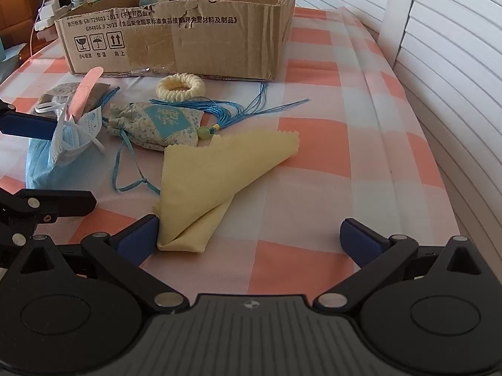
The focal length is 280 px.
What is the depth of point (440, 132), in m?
0.307
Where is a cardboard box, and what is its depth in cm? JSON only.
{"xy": [220, 25], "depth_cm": 22.2}
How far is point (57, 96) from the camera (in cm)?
21.7
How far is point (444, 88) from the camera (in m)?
0.285
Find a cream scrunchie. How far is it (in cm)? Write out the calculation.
Pixel: (166, 90)
Endpoints: (156, 92), (203, 82)
Size in the image = sqrt((203 - 156)^2 + (92 - 82)^2) = 48 px
Actual size ≈ 4.3 cm
Distance from the camera = focal length * actual size / size in the image = 280 * 4.3 / 48 = 25.1 cm
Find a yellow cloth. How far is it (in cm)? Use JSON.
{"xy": [201, 179], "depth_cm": 15.2}
